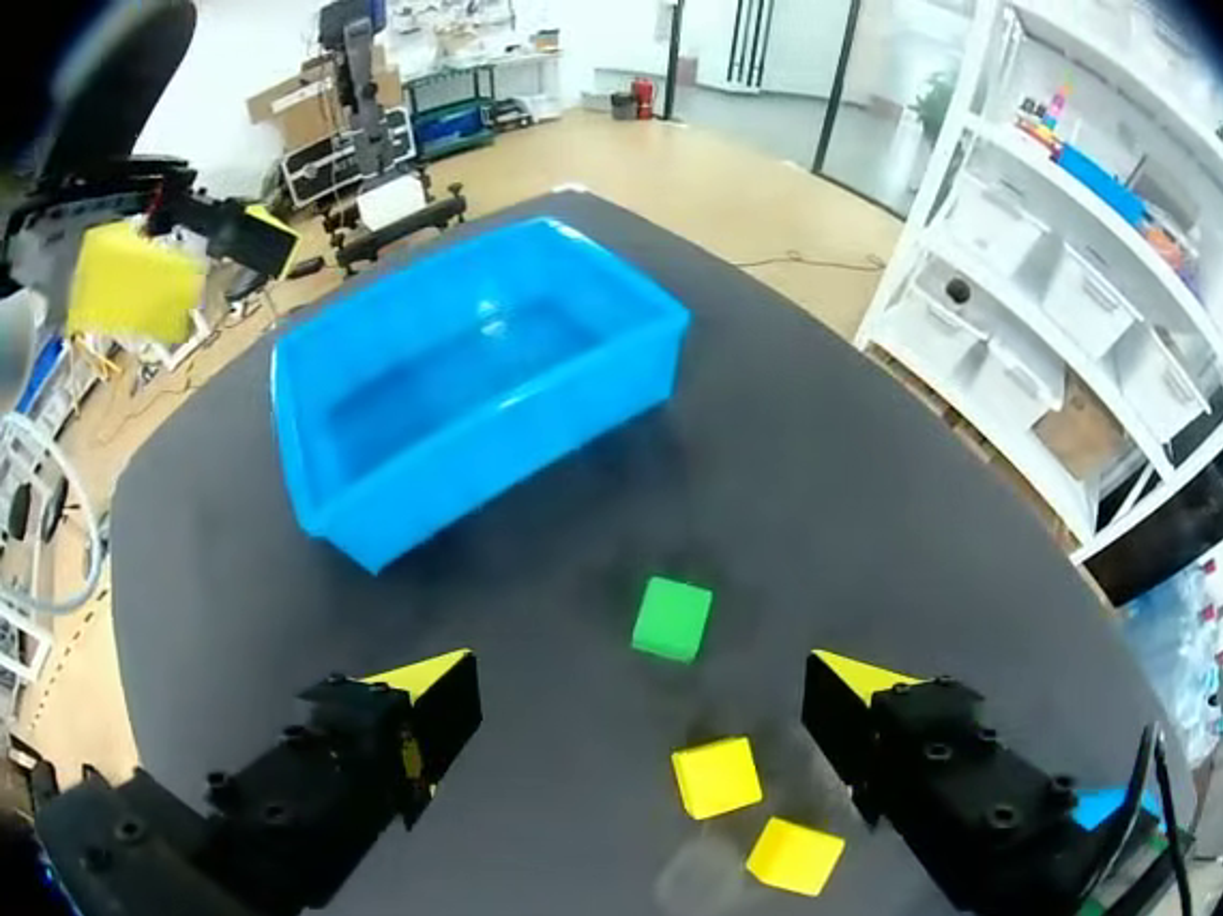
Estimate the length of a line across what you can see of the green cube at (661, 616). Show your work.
True size ≈ 3.0 cm
Edge pixels: (637, 610), (703, 627)
Size in the image = √((703 - 637)² + (627 - 610)²) = 68 px
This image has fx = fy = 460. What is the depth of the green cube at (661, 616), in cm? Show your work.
Distance from the camera = focal length × true size / size in the image = 460 × 3.0 / 68 = 20.3 cm
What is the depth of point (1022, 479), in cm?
116.2
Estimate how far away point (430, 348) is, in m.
0.302
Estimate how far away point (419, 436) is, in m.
0.263
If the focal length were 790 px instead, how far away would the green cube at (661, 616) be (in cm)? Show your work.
Distance from the camera = focal length × true size / size in the image = 790 × 3.0 / 68 = 34.9 cm
